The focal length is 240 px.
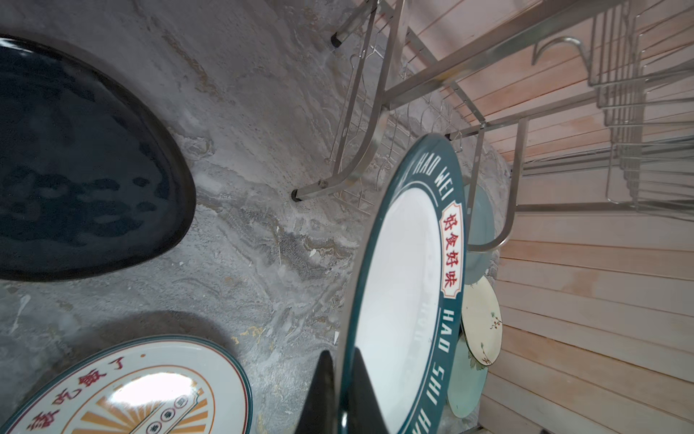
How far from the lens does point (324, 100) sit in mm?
357

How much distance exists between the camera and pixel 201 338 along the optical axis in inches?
9.98

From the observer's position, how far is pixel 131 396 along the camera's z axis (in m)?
0.235

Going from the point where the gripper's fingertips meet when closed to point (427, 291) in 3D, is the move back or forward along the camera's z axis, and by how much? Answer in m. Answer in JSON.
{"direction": "forward", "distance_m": 0.115}

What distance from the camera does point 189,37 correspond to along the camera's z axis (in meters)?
0.259

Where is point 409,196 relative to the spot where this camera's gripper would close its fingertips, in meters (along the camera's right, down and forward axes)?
(0.043, -0.066, 0.054)

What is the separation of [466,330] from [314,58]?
0.592 metres

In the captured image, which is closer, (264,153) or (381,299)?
(381,299)

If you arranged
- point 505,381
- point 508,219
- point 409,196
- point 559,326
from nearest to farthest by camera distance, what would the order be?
point 409,196, point 508,219, point 559,326, point 505,381

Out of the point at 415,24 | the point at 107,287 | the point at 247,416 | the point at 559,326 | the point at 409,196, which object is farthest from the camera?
the point at 559,326

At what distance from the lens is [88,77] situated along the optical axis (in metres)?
0.206

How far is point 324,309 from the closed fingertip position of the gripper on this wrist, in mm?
281

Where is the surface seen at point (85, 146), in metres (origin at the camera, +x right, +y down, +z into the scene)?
(-0.222, -0.063, 0.212)

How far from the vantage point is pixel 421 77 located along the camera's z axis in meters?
0.185

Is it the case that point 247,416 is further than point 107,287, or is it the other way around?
point 247,416

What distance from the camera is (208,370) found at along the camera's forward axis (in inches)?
10.62

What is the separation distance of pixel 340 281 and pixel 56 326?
11.80 inches

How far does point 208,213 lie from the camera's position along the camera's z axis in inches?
10.79

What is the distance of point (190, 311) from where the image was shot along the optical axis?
0.267 m

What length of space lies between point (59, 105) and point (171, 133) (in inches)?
3.03

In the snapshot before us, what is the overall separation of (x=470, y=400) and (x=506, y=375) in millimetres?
195

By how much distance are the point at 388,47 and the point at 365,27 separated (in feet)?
0.738

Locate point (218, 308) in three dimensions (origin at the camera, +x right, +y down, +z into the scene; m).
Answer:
(-0.141, 0.092, 0.282)

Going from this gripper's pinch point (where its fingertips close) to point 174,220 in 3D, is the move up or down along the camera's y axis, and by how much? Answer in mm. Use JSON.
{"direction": "up", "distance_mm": 54}

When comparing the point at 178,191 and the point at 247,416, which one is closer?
the point at 178,191

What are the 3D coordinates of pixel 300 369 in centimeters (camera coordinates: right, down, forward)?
(-5.5, 19.3, 34.5)

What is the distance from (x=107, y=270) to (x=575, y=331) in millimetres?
917
